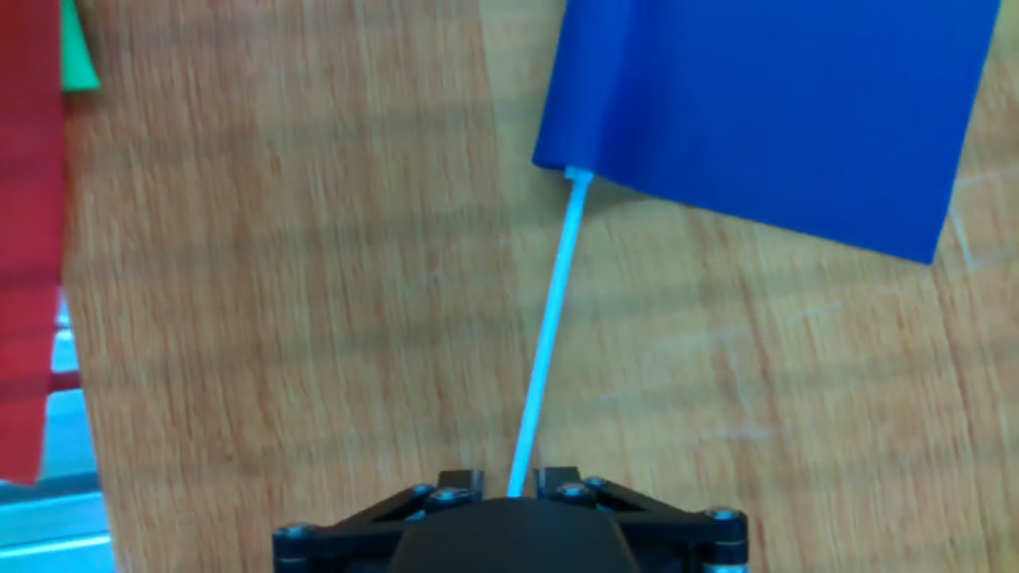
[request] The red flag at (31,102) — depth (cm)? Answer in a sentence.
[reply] The depth is 25.4 centimeters.
